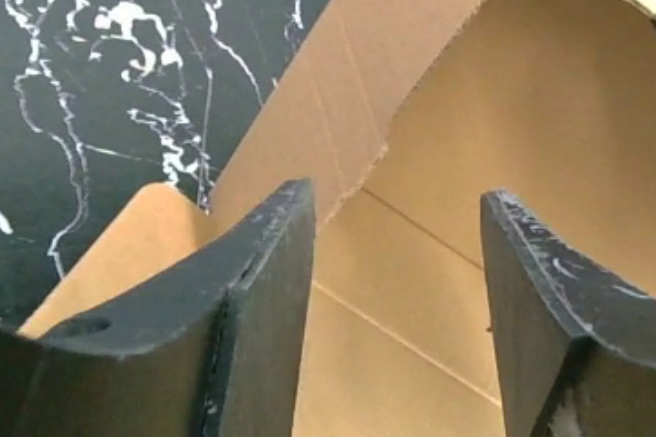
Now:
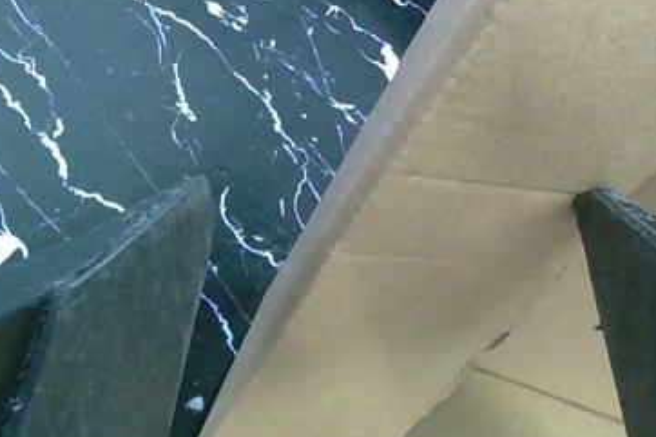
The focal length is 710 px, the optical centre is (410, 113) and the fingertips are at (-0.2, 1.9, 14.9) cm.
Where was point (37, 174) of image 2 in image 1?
[198, 25]
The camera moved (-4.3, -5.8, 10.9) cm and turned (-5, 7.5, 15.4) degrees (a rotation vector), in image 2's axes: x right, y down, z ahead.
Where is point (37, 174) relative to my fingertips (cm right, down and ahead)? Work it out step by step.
In image 1: (198, 25)
Lens distortion: small
With the camera's turn undone = (198, 25) rotated by (5, -7.5, -15.4) degrees = (64, 32)
Disparity in y = 32 - 174 = -142 px
Pixels from centre = 32 - 113 = -81 px
Depth = (focal length * move down - pixels from centre * move ahead) / disparity = (710 * (-5.8) - (-81) * 10.9) / (-142) = (-4118 - (-882.9)) / (-142) = -3235.1 / (-142) = 22.8 cm
Right of the camera = (x - centre x) * depth / focal length = (37 - 410) * 22.8 / 710 = -12.0 cm
Down from the camera = (y - centre y) * depth / focal length = (174 - 113) * 22.8 / 710 = 2.0 cm
Offset = (right, down, depth) - fingertips = (-12.0, 2.0, 22.8) - (-0.2, 1.9, 14.9) = (-11.8, 0.1, 7.9) cm
Between the fingers? no
